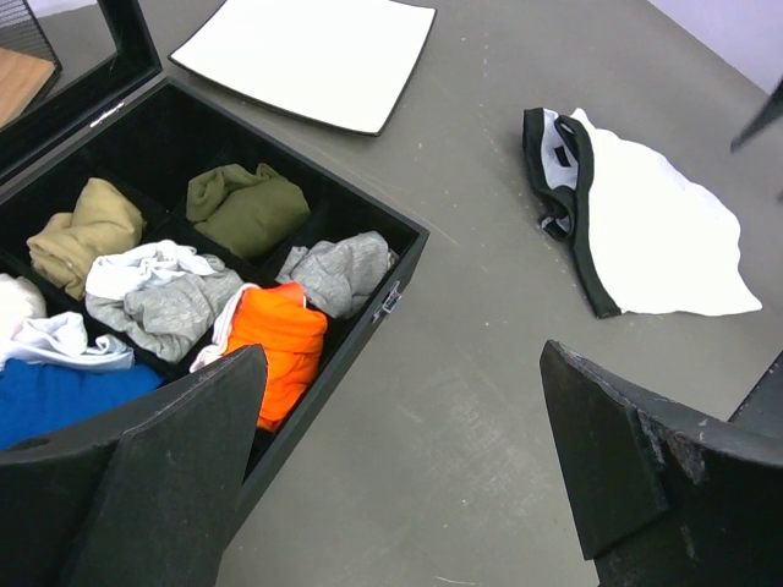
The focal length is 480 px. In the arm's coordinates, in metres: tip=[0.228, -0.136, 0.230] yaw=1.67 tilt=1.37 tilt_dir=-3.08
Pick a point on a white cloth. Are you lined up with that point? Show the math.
White cloth: pixel (55, 339)
Going straight down, the gripper lands at: (356, 464)
Error right in the picture ≈ -0.183 m
Error up in the picture ≈ 0.053 m
Picture right, in the arm's axes = (cos(yaw), sin(yaw)) = (cos(1.67), sin(1.67)) = (-0.099, 0.995)
Picture up, in the arm's axes = (-sin(yaw), cos(yaw)) = (-0.995, -0.099)
Move = error right · picture right + error up · picture up = -0.183 · (-0.099, 0.995) + 0.053 · (-0.995, -0.099) = (-0.035, -0.187) m
Target = tip + move = (0.228, -0.136) + (-0.035, -0.187) = (0.193, -0.323) m
Length of the move = √((-0.035)² + (-0.187)²) = 0.190 m
Lined up (within 0.02 m)? 0.190 ≥ 0.02, so no
